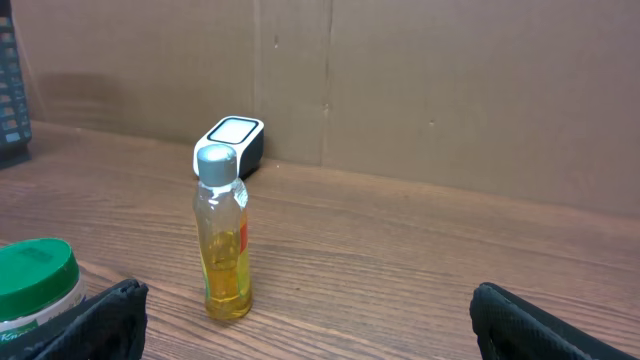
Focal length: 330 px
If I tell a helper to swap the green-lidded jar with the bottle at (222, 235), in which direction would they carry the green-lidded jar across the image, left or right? right
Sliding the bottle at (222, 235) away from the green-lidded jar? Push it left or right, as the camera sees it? right
